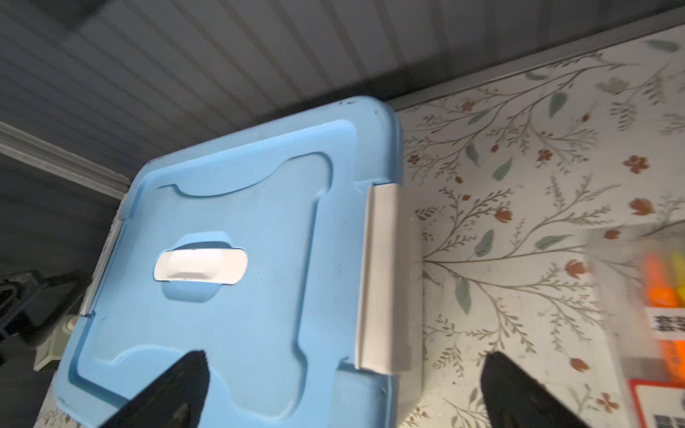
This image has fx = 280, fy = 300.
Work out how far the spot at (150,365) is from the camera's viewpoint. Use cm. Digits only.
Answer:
21.6
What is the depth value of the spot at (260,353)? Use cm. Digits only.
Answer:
17.0
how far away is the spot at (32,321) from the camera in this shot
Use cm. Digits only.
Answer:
29.9
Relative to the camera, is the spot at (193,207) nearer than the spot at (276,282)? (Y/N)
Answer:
N.
